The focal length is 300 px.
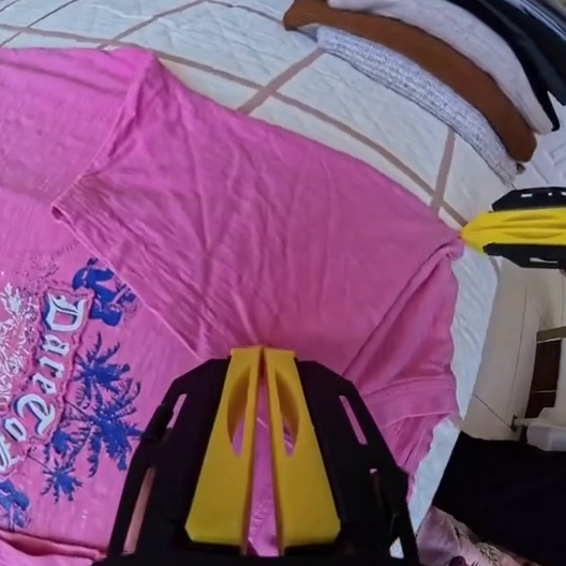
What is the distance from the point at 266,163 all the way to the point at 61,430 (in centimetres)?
27.1

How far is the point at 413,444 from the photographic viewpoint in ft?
0.771

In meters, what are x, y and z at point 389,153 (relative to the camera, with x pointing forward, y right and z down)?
(0.340, 0.126, -0.157)

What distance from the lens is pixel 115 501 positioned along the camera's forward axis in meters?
0.145

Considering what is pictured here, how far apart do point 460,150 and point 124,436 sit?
54.6 centimetres

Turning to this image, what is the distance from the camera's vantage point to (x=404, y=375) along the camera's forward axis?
0.809 ft

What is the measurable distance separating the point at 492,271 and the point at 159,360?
41.7 centimetres

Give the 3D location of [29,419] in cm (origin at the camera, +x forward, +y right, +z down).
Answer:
(14.5, -17.6, 8.5)

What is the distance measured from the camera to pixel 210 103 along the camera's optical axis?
0.274 meters

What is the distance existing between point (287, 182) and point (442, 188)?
21.6 cm

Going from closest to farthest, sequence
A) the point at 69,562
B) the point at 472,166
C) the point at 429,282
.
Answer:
the point at 69,562
the point at 429,282
the point at 472,166

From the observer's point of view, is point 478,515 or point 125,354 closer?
point 125,354

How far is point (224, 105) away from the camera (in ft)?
0.966

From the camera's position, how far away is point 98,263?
0.196 metres

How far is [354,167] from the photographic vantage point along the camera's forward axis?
0.988 feet

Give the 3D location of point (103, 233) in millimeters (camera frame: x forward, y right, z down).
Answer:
(205, -133, -44)

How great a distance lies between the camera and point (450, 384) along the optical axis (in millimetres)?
256

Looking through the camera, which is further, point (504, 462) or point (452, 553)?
point (452, 553)

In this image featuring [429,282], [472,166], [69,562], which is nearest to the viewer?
[69,562]

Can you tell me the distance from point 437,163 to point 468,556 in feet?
2.788

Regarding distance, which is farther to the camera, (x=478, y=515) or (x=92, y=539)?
(x=478, y=515)

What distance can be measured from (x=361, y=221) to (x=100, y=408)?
0.869ft

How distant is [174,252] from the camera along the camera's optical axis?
0.709 feet
